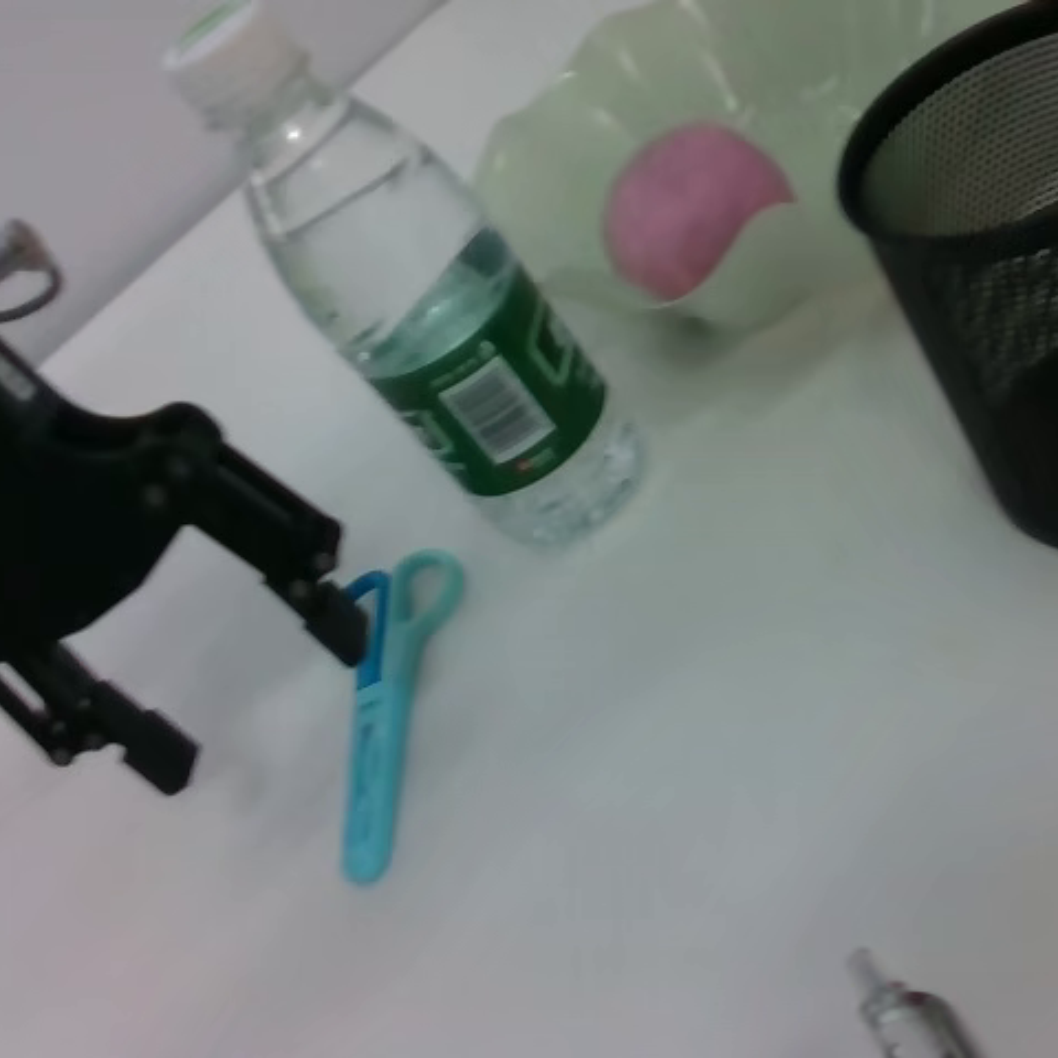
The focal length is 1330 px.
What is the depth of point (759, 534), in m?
0.39
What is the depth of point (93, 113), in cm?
76.4
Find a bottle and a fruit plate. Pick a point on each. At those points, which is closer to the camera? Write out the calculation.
Bottle: pixel (378, 236), depth ≈ 36.1 cm
Fruit plate: pixel (785, 71), depth ≈ 54.0 cm
Compare the depths: 36.1 < 54.0
Closer: bottle
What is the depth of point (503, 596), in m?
0.43
